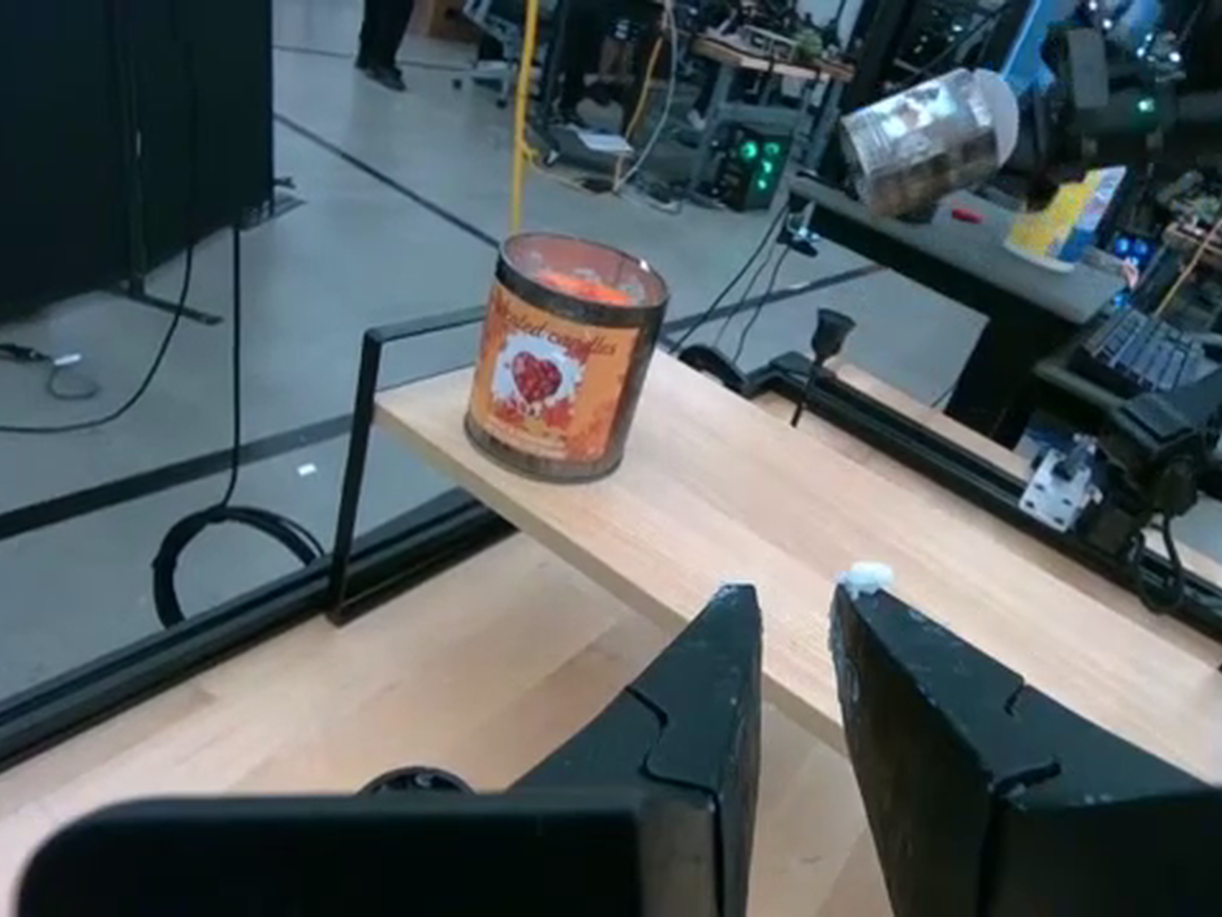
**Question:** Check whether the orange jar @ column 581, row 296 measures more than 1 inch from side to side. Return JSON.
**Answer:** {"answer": true}

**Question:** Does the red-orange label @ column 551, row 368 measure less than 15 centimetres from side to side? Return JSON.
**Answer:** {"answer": true}

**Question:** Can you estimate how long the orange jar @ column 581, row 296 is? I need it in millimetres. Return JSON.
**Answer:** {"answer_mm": 107}

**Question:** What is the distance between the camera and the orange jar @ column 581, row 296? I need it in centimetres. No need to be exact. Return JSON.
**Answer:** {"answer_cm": 33}

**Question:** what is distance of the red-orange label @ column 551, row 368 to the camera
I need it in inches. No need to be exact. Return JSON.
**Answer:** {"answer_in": 14}

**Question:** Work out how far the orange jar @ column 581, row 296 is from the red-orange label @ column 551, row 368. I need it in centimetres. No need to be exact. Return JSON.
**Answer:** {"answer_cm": 3}

